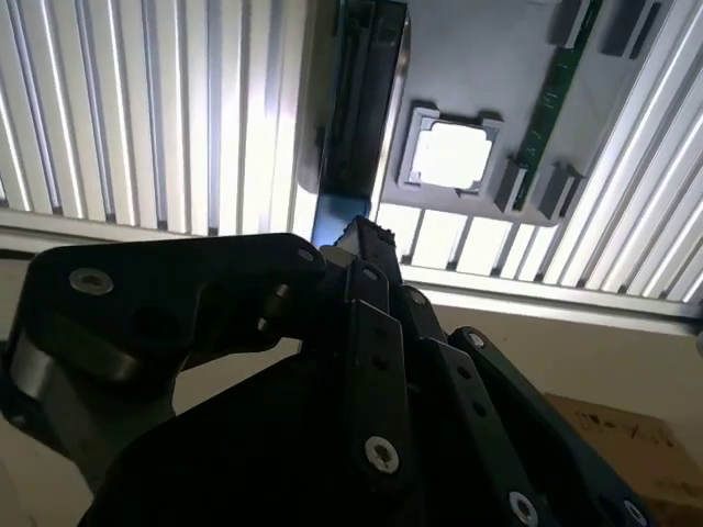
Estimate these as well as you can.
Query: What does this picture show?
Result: A black jointed robotic hand reaches toward a grey plate holding a green strip and a bright square piece, on a ribbed, light-coloured surface.
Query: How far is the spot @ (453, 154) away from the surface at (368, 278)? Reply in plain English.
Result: Approximately 8.0 inches.
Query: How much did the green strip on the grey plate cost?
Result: I can't tell the green strip's price from a photo.
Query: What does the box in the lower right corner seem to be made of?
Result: Brown cardboard
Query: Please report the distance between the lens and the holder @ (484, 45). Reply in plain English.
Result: Roughly 10.6 inches from the viewpoint.
